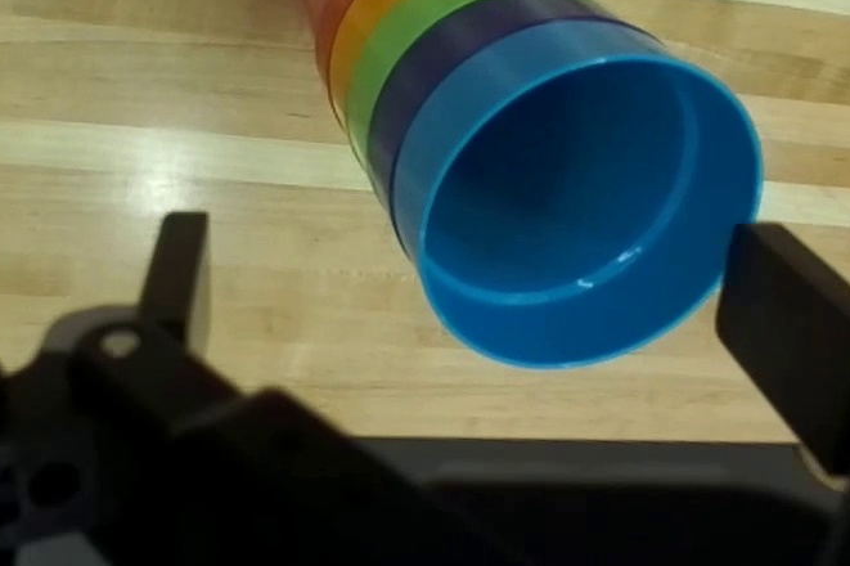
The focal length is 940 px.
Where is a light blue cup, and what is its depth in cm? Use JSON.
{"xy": [575, 179], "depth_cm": 29.4}
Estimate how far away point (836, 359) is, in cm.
12.8
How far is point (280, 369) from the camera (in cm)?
56.5
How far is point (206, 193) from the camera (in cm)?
50.5
